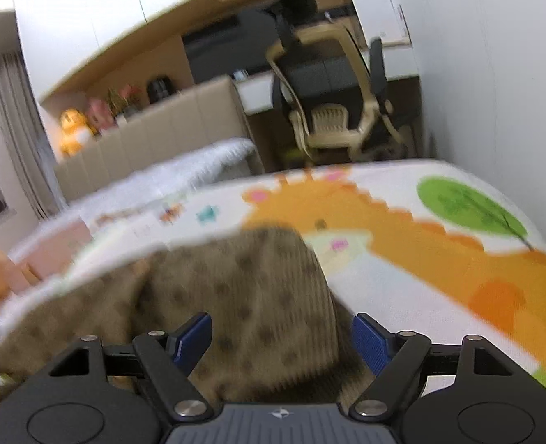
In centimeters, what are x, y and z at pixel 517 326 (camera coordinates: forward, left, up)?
(14.1, -15.4, -6.2)

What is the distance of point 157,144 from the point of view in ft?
5.386

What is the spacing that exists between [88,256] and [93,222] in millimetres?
385

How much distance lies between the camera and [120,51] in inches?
66.63

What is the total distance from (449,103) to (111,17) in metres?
1.915

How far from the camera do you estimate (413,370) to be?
0.067 meters

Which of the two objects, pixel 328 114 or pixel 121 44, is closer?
pixel 328 114

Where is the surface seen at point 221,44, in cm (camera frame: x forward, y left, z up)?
(174.0, 33.4, 114.7)

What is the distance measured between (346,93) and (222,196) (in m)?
0.979

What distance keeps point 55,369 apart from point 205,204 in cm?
51.1

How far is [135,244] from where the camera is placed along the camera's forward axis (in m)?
0.517

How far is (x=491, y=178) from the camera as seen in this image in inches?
33.66

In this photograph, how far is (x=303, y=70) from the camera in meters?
1.390

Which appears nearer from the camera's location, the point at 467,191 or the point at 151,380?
the point at 151,380

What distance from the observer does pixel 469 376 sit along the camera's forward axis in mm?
58

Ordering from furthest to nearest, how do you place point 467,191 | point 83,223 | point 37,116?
point 37,116 → point 83,223 → point 467,191

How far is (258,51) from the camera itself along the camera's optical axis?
1.690 meters

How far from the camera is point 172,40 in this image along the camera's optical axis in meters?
1.845

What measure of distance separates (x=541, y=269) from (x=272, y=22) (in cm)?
193.8

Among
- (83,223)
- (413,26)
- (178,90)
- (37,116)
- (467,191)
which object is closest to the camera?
(467,191)

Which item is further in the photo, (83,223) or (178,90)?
(178,90)

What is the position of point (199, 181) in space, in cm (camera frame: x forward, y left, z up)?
(99.0, 24.1, 13.5)

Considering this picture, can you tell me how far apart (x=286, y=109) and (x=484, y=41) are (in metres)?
1.011
